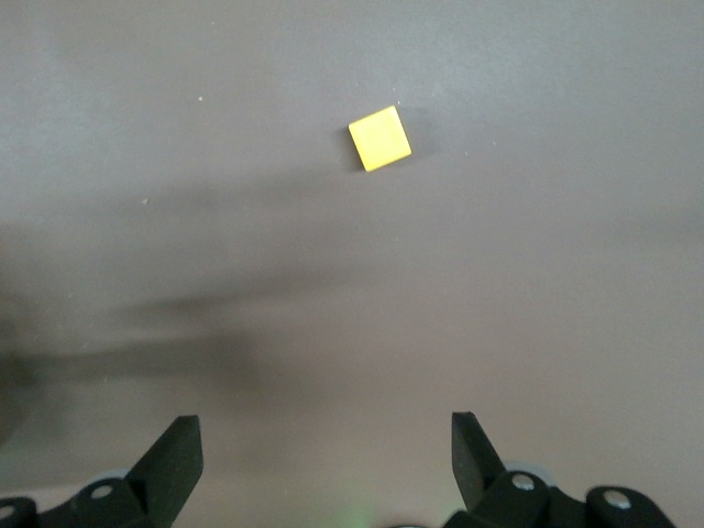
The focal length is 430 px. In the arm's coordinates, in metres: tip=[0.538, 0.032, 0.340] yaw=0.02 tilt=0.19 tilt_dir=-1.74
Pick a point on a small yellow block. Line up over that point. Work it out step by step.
Small yellow block: pixel (380, 138)
Where the gripper would land: (353, 226)
Gap right in the image ≈ 0.029 m
Gap up in the image ≈ 0.099 m
Image right, in the arm's axes = (cos(yaw), sin(yaw)) = (cos(0.02), sin(0.02)) = (1.000, 0.020)
Image up, in the arm's axes = (-sin(yaw), cos(yaw)) = (-0.020, 1.000)
Move = gap right · image right + gap up · image up = 0.029 · (1.000, 0.020) + 0.099 · (-0.020, 1.000) = (0.027, 0.100) m
New position = tip + move = (0.538, 0.032) + (0.027, 0.100) = (0.565, 0.132) m
Distance to move = √(0.027² + 0.100²) = 0.104 m
Lined up to begin with (within 0.02 m)? 0.104 ≥ 0.02, so no
